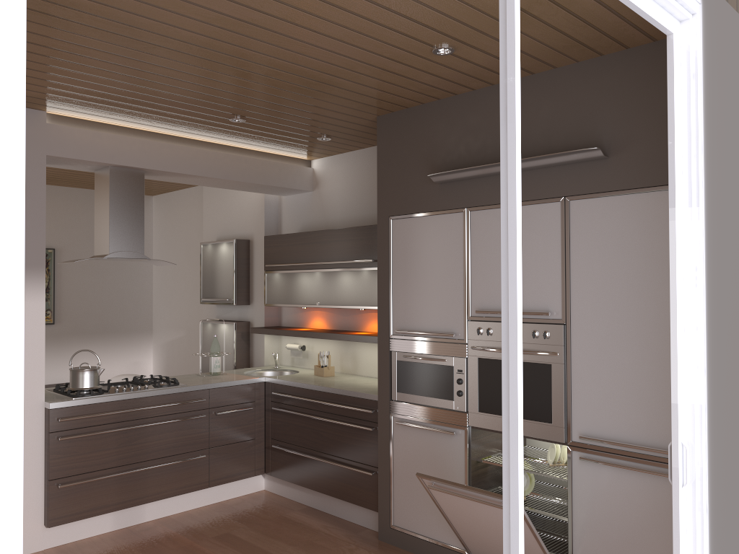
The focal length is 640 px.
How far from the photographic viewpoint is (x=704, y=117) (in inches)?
89.5

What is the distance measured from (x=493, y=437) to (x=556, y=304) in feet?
3.23

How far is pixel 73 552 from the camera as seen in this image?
12.8 feet

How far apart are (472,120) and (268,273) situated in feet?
8.09

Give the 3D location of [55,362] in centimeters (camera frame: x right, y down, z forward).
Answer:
(-332, 90, 676)

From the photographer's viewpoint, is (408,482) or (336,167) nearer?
(408,482)

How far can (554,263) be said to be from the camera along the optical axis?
322 cm

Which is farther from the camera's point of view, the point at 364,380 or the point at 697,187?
the point at 364,380

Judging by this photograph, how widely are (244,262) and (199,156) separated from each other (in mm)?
1356

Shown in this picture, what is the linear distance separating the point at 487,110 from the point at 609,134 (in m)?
0.73

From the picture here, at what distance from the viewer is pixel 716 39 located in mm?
2384

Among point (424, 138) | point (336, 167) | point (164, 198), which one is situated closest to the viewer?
point (424, 138)

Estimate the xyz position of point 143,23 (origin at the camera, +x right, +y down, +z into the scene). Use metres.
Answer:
(-0.94, -1.05, 2.66)

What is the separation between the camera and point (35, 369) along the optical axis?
3901 mm

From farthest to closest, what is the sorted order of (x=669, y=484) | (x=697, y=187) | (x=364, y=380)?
1. (x=364, y=380)
2. (x=669, y=484)
3. (x=697, y=187)

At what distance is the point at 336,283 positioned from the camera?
4.80 meters

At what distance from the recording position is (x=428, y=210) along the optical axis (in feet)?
12.5

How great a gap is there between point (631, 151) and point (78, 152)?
3.29 metres

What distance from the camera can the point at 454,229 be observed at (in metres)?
3.67

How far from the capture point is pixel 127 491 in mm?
4215

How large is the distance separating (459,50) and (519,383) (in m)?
2.01

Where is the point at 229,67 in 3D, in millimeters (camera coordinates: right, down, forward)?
(-700, -1045, 3191)

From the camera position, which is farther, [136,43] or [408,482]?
[408,482]
